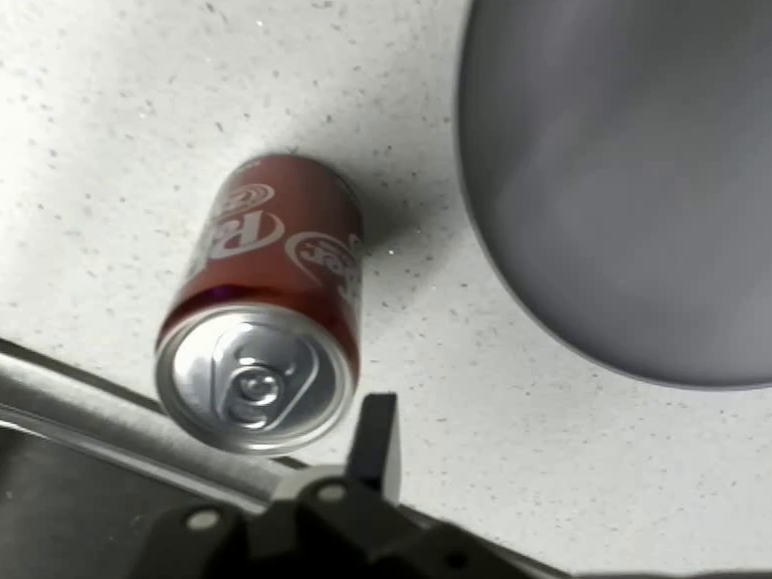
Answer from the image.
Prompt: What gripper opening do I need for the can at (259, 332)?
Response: Roughly 5.2cm

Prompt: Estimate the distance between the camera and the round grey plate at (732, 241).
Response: Roughly 30.7cm

